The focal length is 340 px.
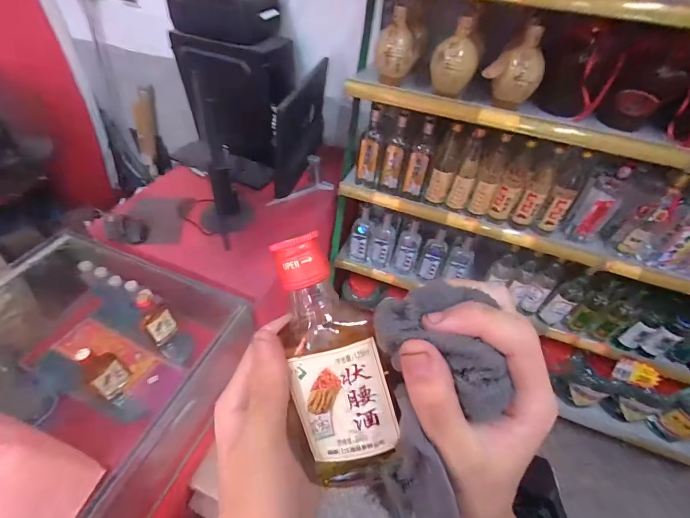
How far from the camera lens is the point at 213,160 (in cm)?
127.3

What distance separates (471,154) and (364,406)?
91.9 centimetres

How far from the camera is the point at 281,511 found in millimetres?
176

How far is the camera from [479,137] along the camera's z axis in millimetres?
924

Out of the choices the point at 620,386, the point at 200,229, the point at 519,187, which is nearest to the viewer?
the point at 519,187

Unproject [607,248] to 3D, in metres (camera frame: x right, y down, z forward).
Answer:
(0.790, -0.031, 1.024)

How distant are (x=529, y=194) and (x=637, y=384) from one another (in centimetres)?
89.0

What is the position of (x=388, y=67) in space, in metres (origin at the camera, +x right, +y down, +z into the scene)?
(0.108, -0.480, 0.848)

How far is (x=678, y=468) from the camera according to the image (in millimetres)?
1509

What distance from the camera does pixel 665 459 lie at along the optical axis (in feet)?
5.012

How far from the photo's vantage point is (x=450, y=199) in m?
1.046

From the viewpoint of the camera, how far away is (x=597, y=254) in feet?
3.383

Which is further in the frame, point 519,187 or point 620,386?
point 620,386

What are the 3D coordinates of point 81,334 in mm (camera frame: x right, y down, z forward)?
(-719, 207, 931)

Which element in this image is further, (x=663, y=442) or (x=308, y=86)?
(x=663, y=442)

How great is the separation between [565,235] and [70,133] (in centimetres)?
234.9

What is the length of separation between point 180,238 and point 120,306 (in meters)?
0.259

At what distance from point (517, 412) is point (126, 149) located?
2.335m

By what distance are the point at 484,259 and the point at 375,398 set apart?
112.2 centimetres

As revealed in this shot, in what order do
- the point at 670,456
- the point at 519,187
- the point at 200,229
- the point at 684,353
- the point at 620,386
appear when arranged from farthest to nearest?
the point at 670,456 → the point at 620,386 → the point at 684,353 → the point at 200,229 → the point at 519,187

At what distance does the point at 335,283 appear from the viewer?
1.494 meters

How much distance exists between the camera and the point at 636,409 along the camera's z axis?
142.9 cm

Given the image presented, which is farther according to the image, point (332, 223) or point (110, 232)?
point (332, 223)
